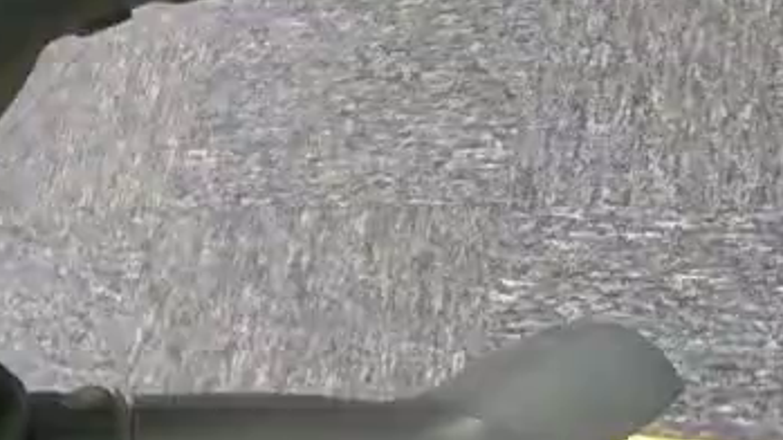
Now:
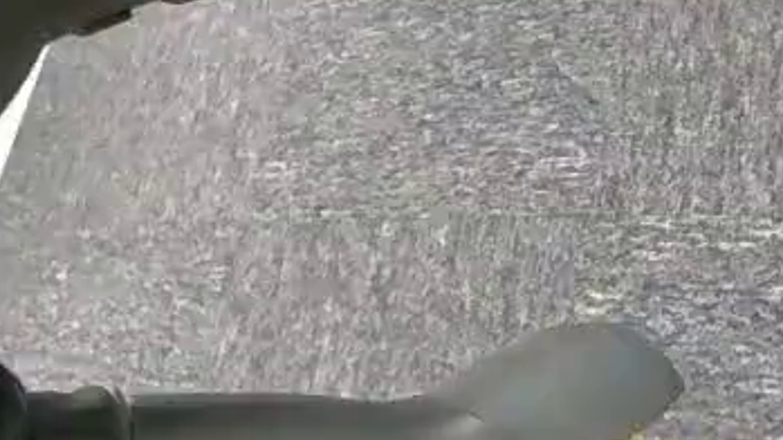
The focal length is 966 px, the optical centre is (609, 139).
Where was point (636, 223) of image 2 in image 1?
[548, 213]
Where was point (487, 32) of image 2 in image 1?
[409, 25]
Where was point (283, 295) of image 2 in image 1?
[201, 281]
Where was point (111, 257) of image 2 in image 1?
[24, 243]
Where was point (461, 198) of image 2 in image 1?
[380, 188]
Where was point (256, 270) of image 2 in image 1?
[174, 257]
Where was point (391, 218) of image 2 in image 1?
[311, 207]
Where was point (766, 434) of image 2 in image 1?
[665, 414]
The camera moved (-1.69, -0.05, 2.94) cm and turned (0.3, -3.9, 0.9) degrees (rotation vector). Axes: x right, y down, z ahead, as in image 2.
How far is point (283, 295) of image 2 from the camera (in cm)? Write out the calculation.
Same point in image 1: (201, 281)
Lens distortion: small
Without the rotation = (201, 281) rotated by (-0.3, 3.9, -0.9) degrees = (278, 288)
Shift in y = 288 - 295 = -7 px, too small to triangulate
Depth ≈ 97.4 cm
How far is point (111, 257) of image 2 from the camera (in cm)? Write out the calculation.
Same point in image 1: (24, 243)
Lens distortion: small
Without the rotation = (24, 243) rotated by (-0.3, 3.9, -0.9) degrees = (112, 252)
Shift in y = 252 - 257 = -5 px, too small to triangulate
Depth ≈ 116.8 cm
